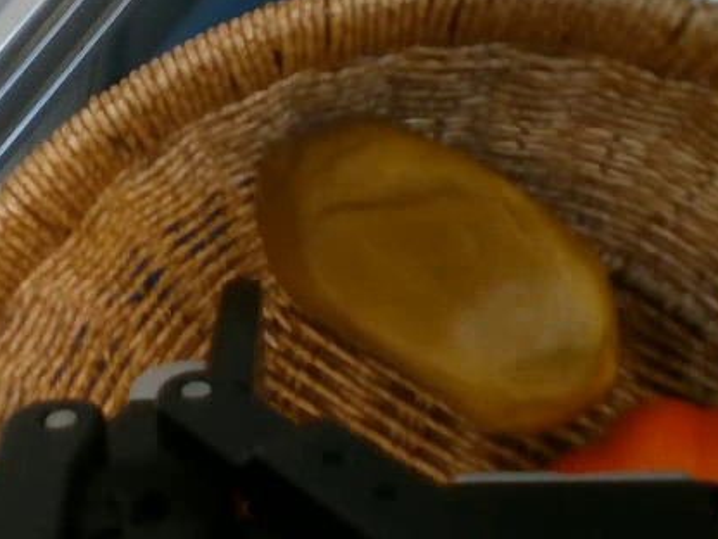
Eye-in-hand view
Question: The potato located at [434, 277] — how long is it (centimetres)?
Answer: About 9.1 cm.

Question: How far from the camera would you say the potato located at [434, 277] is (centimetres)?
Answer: Roughly 21.8 cm from the viewpoint.

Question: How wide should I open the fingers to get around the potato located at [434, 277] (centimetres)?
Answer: Looks like 4.7 cm.

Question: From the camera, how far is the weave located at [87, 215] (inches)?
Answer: Its depth is about 9.4 in.

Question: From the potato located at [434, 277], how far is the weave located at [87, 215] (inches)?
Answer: Estimated: 3.1 in.

